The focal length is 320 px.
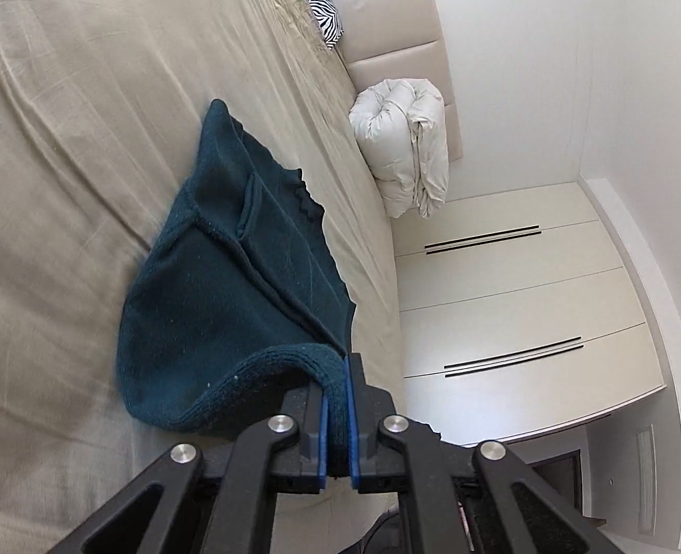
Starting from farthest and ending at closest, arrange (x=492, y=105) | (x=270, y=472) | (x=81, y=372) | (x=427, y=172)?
(x=492, y=105)
(x=427, y=172)
(x=81, y=372)
(x=270, y=472)

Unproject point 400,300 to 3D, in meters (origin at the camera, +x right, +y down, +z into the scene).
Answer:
(0.442, 0.170, 2.308)

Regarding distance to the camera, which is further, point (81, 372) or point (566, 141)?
point (566, 141)

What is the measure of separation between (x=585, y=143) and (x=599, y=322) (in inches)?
59.20

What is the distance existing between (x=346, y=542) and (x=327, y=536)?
0.09 m

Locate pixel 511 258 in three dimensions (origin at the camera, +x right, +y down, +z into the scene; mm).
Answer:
(1294, -143, 2148)

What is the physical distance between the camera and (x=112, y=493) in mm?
116

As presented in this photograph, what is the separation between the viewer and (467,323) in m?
2.02

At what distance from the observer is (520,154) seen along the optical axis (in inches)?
84.02

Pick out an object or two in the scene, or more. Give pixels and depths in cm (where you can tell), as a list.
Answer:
- bed (48, 128)
- headboard (395, 45): 140.6 cm
- folded white duvet (406, 143): 132.5 cm

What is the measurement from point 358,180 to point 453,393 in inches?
56.35

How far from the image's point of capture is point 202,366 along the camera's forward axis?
0.741ft

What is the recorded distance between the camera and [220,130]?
28.2 centimetres

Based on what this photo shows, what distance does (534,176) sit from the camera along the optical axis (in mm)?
2302

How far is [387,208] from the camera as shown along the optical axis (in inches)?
63.92

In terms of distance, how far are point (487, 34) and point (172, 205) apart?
214.7 centimetres

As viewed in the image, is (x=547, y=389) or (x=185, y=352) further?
(x=547, y=389)

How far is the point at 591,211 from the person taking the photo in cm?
205.3
